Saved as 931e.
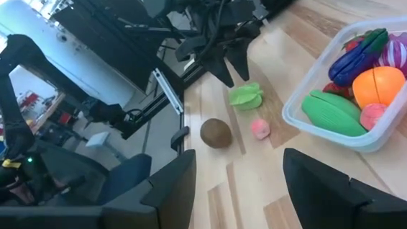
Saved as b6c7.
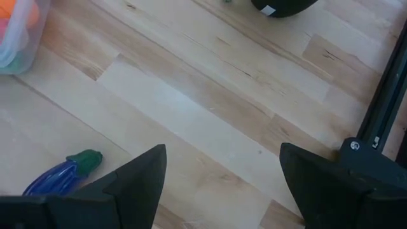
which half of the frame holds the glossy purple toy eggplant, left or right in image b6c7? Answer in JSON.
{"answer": "left"}
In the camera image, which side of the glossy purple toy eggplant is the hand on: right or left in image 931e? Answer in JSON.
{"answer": "left"}
